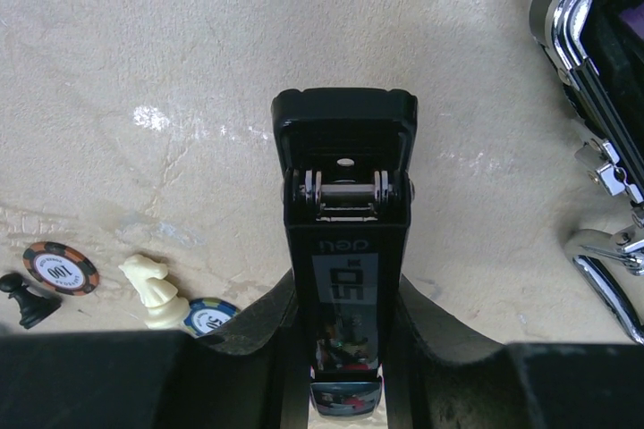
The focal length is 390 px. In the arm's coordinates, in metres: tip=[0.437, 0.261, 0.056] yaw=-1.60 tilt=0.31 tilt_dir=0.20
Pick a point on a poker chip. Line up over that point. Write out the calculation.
Poker chip: at (57, 264)
Going straight down, the gripper lands at: (345, 288)
Offset right in the image ≈ -0.166 m
Offset up in the image ≈ -0.033 m (measured parallel to the ground, though from here the point appears above the landing spot)
Image right, in the arm's axes = (cos(yaw), sin(yaw)) = (cos(-1.60), sin(-1.60)) = (-0.029, -1.000)
Image up, in the arm's axes = (-sin(yaw), cos(yaw)) = (1.000, -0.029)
Move = offset right × image right + offset up × image up = -0.166 × (-0.029, -1.000) + (-0.033) × (1.000, -0.029) = (-0.028, 0.167) m
New position = tip + move = (0.437, 0.261) + (-0.028, 0.167) = (0.409, 0.428) m
Distance to move = √((-0.028)² + 0.167²) = 0.169 m
Lined up already (within 0.02 m)? 0.169 ≥ 0.02, so no
